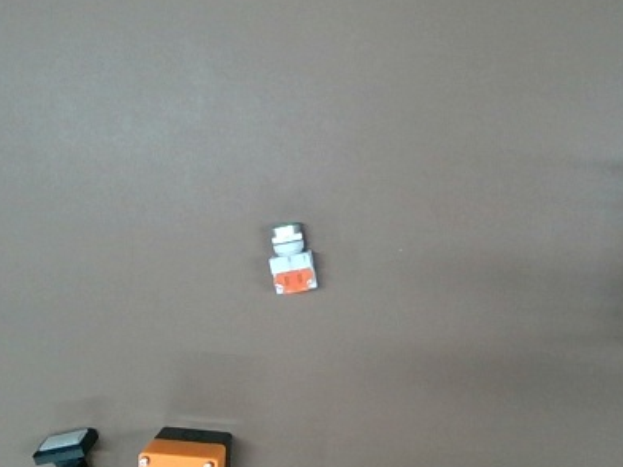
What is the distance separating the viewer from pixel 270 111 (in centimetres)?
57.9

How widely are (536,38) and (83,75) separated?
409mm

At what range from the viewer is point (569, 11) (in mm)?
551

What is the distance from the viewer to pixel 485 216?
1.868ft

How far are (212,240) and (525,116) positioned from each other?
1.022 ft

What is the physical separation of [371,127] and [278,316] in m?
0.20

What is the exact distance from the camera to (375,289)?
0.58 metres

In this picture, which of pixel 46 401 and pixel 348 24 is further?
pixel 46 401

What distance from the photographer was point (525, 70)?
557 millimetres

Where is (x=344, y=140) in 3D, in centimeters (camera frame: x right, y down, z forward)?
(3.1, -8.4, 57.5)

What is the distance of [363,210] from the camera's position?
1.898 feet

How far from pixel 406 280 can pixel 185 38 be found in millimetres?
296

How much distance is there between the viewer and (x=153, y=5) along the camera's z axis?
58.1 centimetres

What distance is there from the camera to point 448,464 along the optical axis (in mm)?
589

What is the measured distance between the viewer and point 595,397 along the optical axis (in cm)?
57.2

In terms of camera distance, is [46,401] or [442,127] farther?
[46,401]

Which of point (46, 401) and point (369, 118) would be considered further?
point (46, 401)

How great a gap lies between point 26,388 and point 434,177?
447 mm

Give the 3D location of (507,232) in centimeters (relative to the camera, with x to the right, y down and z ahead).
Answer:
(18.5, -0.1, 56.8)

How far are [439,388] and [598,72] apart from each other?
329 mm

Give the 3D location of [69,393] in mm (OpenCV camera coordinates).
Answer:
(-237, 158, 615)
